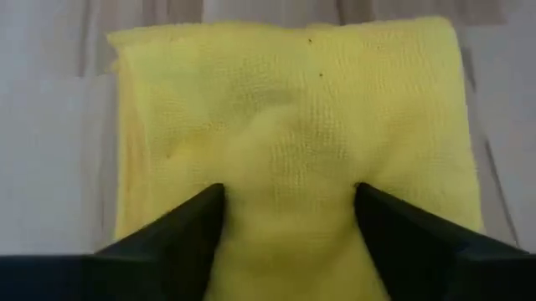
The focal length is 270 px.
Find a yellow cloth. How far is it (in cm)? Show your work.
Pixel: (289, 114)
Edge pixels: (120, 167), (471, 156)
Size in pixels = √((471 - 120)² + (167 - 156)²) = 351 px
Real size ≈ 13.4 cm
Distance from the camera = focal length · real size / size in pixels = 270 · 13.4 / 351 = 10.3 cm
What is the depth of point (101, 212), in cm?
10.4
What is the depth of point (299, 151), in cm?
10.1
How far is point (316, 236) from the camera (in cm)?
9.8
